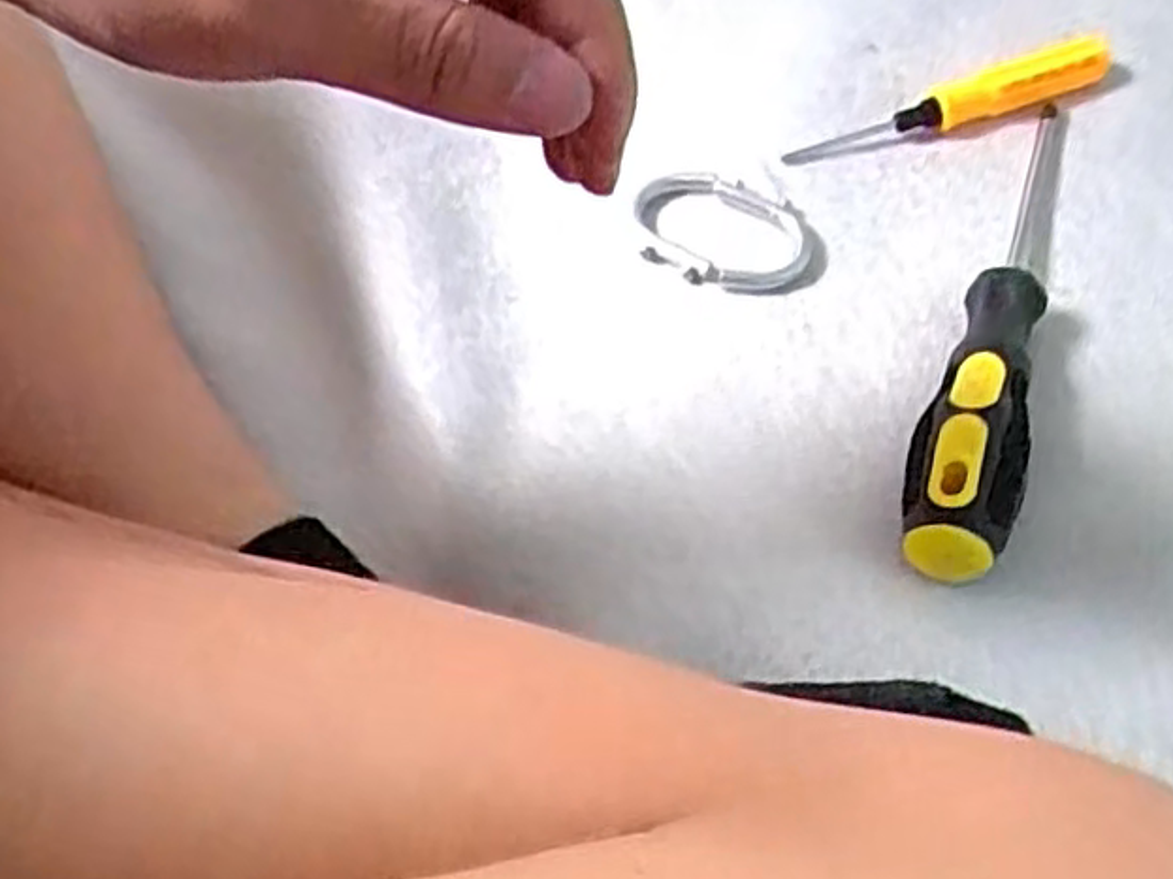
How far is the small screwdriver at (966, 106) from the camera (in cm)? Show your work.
Edge pixels: (787, 164), (1112, 51)
Real span parallel to the image plane ≈ 12.7 cm
Span in pixels = sqrt((1112 - 787)^2 + (164 - 51)^2) = 344 px
Focal length ≈ 1220 px
Distance = focal length * real span / span in pixels = 1220 * 12.7 / 344 = 45.0 cm
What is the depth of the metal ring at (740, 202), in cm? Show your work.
Edge pixels: (639, 251), (817, 251)
Real span parallel to the image plane ≈ 6.1 cm
Span in pixels = 817 - 639 = 178 px
Distance = focal length * real span / span in pixels = 1220 * 6.1 / 178 = 41.8 cm
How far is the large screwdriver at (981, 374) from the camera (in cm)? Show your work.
Edge pixels: (1041, 115), (981, 576)
Real span parallel to the image plane ≈ 14.5 cm
Span in pixels = sqrt((1041 - 981)^2 + (576 - 115)^2) = 465 px
Distance = focal length * real span / span in pixels = 1220 * 14.5 / 465 = 38.0 cm
